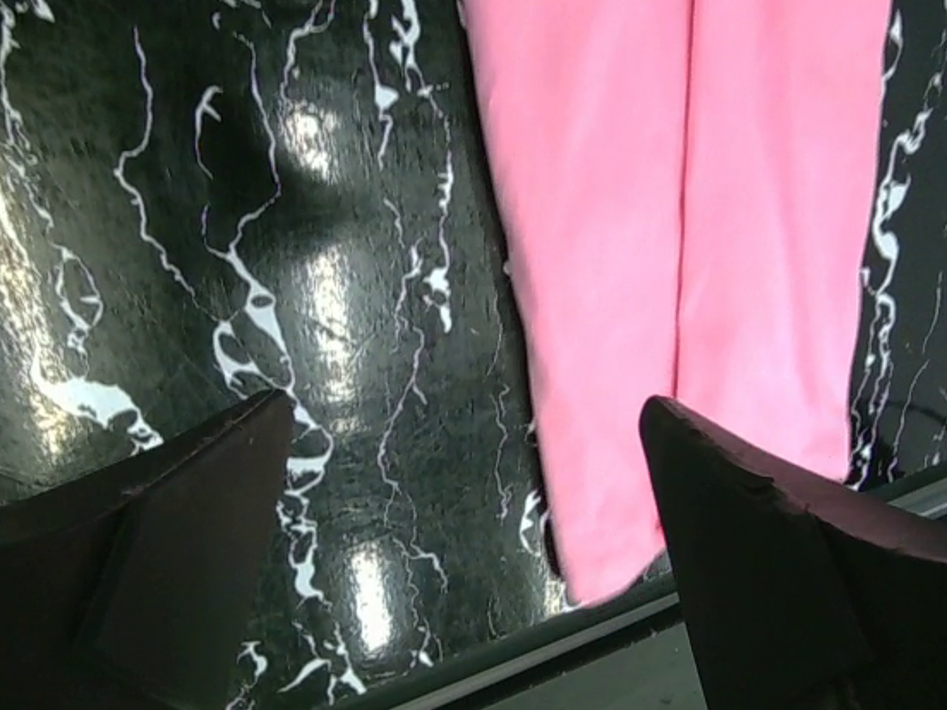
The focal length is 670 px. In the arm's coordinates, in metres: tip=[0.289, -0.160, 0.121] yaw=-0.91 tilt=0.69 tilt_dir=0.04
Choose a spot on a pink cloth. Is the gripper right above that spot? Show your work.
Pink cloth: at (675, 62)
Going straight down, the gripper lands at: (338, 291)
Gap right in the picture ≈ 0.131 m
Gap up in the picture ≈ 0.083 m
Picture right, in the arm's axes = (cos(yaw), sin(yaw)) = (cos(-0.91), sin(-0.91)) = (0.614, -0.790)
Picture up, in the arm's axes = (-sin(yaw), cos(yaw)) = (0.790, 0.614)
Move = gap right * picture right + gap up * picture up = 0.131 * (0.614, -0.790) + 0.083 * (0.790, 0.614) = (0.146, -0.053) m
Target = tip + move = (0.289, -0.160) + (0.146, -0.053) = (0.435, -0.213) m
Length of the move = sqrt(0.146^2 + (-0.053)^2) = 0.155 m
Lined up (within 0.02 m)? 0.155 >= 0.02, so no
